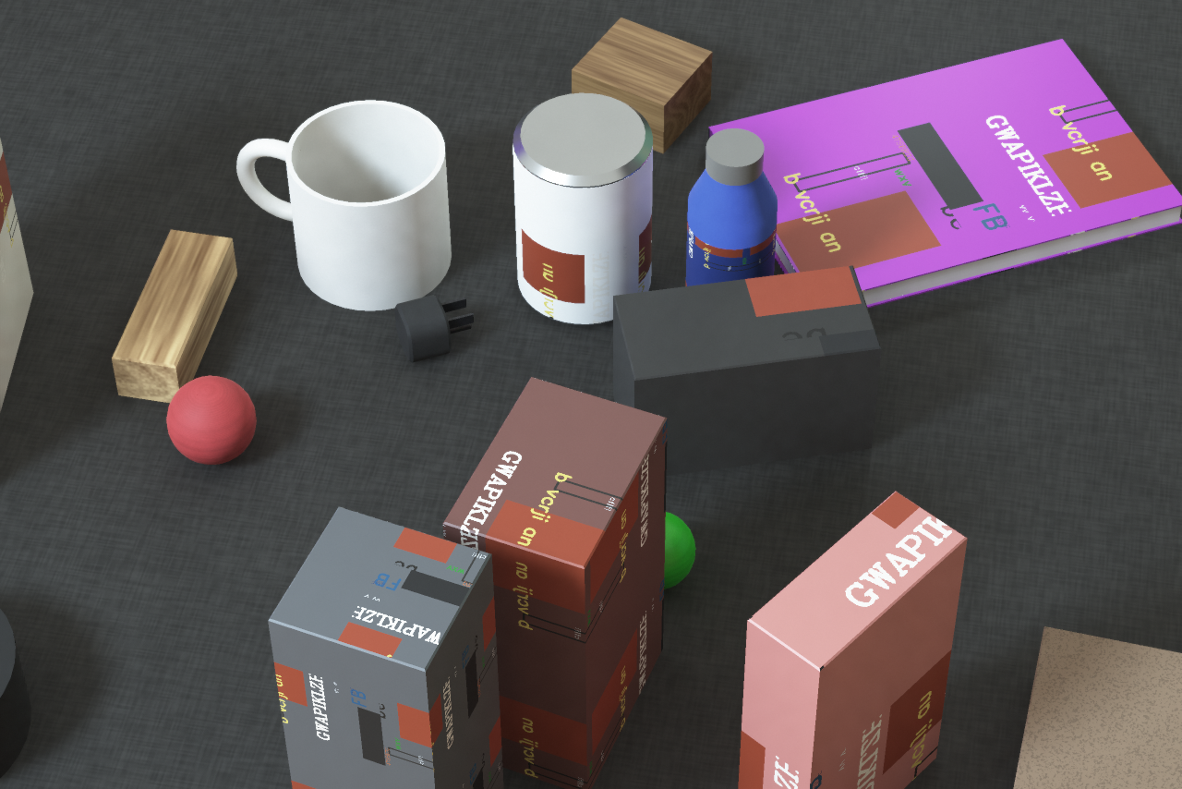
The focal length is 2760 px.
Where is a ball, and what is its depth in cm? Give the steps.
Position in the image: (211, 419)
Opposite edges: (191, 380), (231, 459)
Span in pixels = √((231 - 191)² + (459 - 380)²) = 89 px
Real span ≈ 4.6 cm
Depth = focal length × real span / span in pixels = 2760 × 4.6 / 89 = 142.7 cm
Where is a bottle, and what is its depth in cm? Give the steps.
Position in the image: (731, 212)
Opposite edges: (730, 280), (734, 129)
Span in pixels = √((734 - 730)² + (280 - 129)²) = 151 px
Real span ≈ 8.2 cm
Depth = focal length × real span / span in pixels = 2760 × 8.2 / 151 = 149.9 cm
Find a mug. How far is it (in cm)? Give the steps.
Position in the image: (363, 236)
Opposite edges: (320, 112), (402, 301)
Span in pixels = √((402 - 320)² + (301 - 112)²) = 206 px
Real span ≈ 11.3 cm
Depth = focal length × real span / span in pixels = 2760 × 11.3 / 206 = 151.4 cm
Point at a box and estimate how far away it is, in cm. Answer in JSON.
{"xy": [854, 659], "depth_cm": 116.7}
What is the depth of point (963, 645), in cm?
135.8
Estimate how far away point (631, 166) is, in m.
1.440
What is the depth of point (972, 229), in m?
1.540
